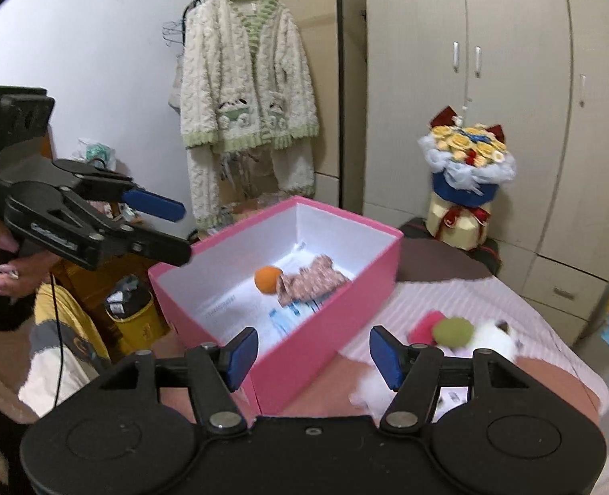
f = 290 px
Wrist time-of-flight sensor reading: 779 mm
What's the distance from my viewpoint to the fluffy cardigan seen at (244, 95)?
959mm
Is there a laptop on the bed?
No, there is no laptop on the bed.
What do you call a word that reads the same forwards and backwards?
A palindrome
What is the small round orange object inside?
It is inside the open box with pink sides and a white interior.
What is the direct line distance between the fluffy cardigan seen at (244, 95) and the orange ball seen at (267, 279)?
800mm
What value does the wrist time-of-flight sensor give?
779 mm
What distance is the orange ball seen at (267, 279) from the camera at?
449mm
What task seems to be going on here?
Sorting soft toys and small items
